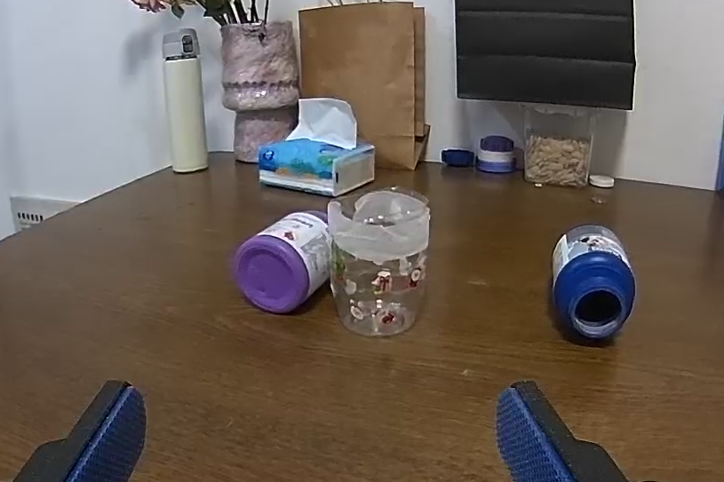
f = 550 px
| est. length of the cup seen at (381, 230) | 4.3 inches. |
| the bottle seen at (179, 45) z-depth | 31.8 inches. |
| object width the cup seen at (381, 230) | 2.6 inches. |
| real distance the bottle seen at (179, 45) to the cup seen at (381, 230) | 23.8 inches. |
